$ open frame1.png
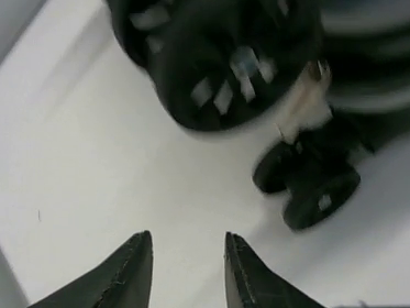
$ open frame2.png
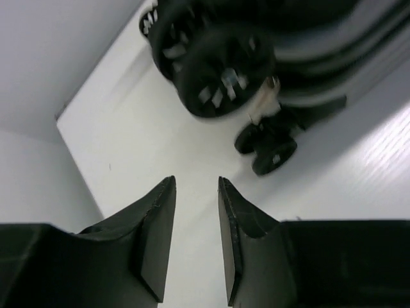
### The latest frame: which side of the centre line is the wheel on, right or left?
right

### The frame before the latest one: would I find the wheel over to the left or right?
right

